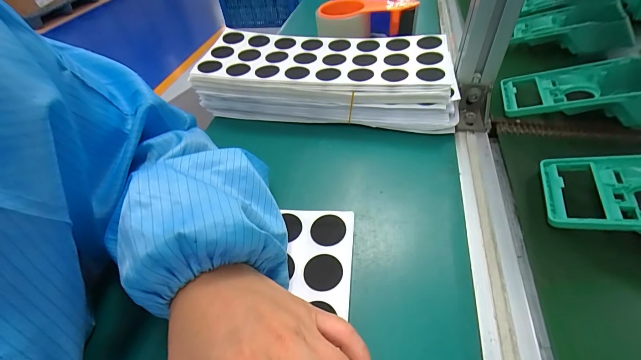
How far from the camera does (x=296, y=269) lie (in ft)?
0.787

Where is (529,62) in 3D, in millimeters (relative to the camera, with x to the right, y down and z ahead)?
(345, -193, 505)

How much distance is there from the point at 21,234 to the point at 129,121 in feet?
0.470

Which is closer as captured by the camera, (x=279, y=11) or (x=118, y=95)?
(x=118, y=95)

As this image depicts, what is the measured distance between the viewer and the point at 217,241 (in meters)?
0.169

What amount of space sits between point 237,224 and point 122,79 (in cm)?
18.2

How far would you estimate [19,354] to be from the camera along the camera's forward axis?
14.7cm

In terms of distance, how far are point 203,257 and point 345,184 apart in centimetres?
23.5

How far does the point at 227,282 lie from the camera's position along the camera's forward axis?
175mm

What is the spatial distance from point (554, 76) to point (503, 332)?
0.341 meters

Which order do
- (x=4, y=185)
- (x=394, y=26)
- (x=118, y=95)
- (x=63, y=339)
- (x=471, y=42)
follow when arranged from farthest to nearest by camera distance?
(x=394, y=26), (x=471, y=42), (x=118, y=95), (x=63, y=339), (x=4, y=185)

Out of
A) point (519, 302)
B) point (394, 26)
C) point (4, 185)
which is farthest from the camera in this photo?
point (394, 26)

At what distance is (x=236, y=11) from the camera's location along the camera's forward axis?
7.974 ft

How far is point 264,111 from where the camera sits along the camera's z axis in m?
0.383

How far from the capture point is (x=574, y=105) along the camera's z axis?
1.123 feet

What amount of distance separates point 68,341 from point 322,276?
6.04 inches

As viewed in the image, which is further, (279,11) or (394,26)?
(279,11)

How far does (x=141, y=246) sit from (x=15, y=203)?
5.5cm

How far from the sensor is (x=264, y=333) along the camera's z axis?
15.2 cm

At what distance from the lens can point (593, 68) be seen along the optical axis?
373 mm

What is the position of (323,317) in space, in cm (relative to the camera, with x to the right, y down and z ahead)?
(0.1, 8.1, 18.2)

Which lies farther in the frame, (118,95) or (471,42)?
(471,42)

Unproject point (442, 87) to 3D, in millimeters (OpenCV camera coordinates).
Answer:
(127, -96, 319)
